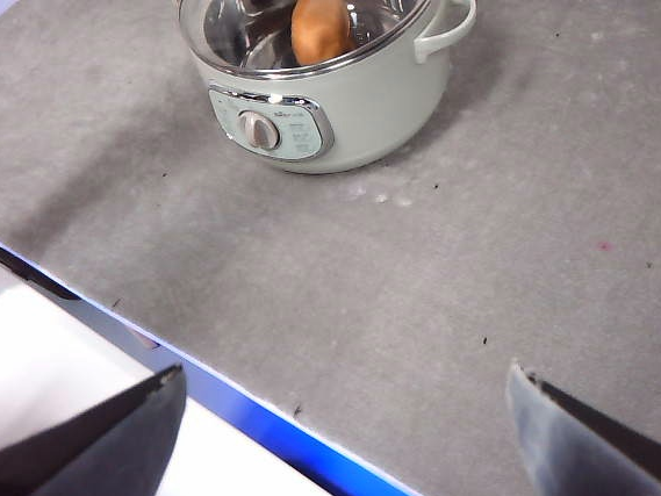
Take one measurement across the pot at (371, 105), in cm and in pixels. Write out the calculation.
Physical size ≈ 22.4 cm
Edges: (207, 87), (446, 87)
Apparent size = 446 - 207 = 239 px
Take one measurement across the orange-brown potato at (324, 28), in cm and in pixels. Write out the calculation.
Physical size ≈ 5.6 cm
Edges: (292, 34), (349, 24)
Apparent size = √((349 - 292)² + (34 - 24)²) = 58 px
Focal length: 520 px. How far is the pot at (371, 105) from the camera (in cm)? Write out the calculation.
Depth = focal length × physical size / apparent size = 520 × 22.4 / 239 = 48.7 cm
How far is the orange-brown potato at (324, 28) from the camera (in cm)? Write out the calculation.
Depth = focal length × physical size / apparent size = 520 × 5.6 / 58 = 50.2 cm
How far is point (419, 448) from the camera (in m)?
0.390
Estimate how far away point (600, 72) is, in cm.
53.7
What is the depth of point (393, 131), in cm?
49.1
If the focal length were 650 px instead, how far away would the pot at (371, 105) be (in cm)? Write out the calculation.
Depth = focal length × physical size / apparent size = 650 × 22.4 / 239 = 60.9 cm
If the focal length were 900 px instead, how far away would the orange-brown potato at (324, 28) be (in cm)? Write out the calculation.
Depth = focal length × physical size / apparent size = 900 × 5.6 / 58 = 86.9 cm
